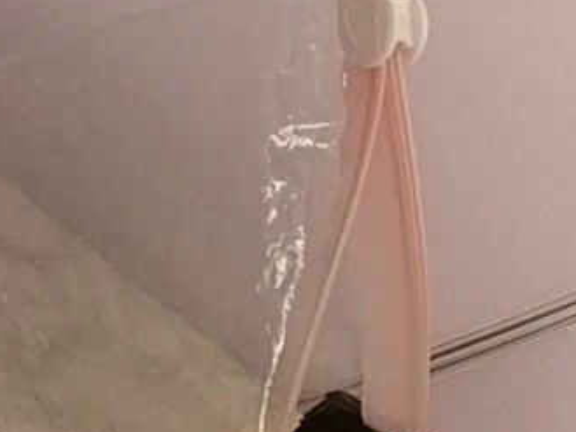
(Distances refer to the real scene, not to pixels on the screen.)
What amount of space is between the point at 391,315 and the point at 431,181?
53.8 cm

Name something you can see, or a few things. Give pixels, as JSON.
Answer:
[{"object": "zip-top bag", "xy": [81, 310]}, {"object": "white slider", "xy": [382, 21]}]

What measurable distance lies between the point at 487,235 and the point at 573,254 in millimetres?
163

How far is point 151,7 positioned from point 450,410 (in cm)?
70.6

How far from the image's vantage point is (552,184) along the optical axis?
0.67 m

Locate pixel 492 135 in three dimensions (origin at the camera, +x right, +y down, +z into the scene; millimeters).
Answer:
(220, -89, 609)

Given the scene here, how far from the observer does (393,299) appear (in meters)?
0.13

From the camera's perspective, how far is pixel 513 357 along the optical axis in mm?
854

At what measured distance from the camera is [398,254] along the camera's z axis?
0.12 metres

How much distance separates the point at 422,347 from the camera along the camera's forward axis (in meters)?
0.13

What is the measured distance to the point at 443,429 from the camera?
0.84m

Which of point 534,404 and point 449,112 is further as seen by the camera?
point 534,404

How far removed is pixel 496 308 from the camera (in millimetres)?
838

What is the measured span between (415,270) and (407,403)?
0.03 metres

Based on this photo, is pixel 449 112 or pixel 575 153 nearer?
pixel 449 112

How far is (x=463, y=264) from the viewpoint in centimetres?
75.4

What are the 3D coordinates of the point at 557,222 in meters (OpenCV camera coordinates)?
(0.352, 0.002, 0.721)

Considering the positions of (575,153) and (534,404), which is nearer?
(575,153)
